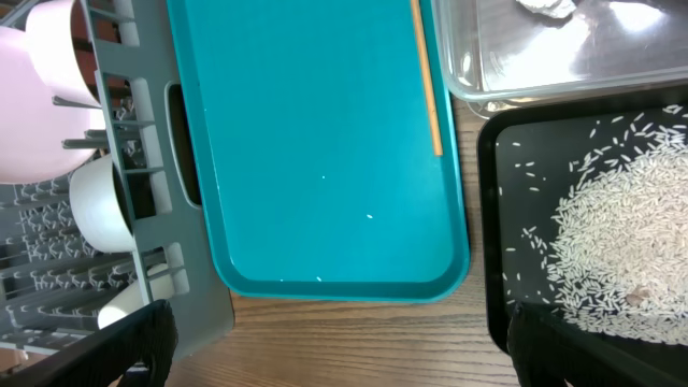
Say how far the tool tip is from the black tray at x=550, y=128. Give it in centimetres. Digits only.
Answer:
24.7
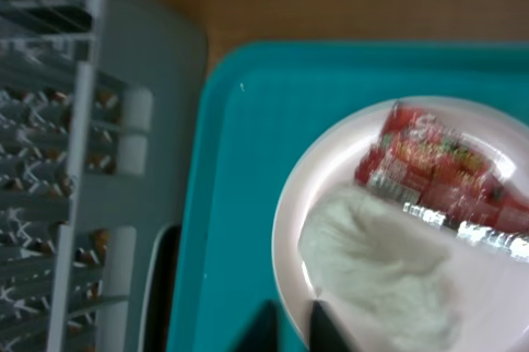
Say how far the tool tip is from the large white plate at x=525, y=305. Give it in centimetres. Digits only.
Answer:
18.2
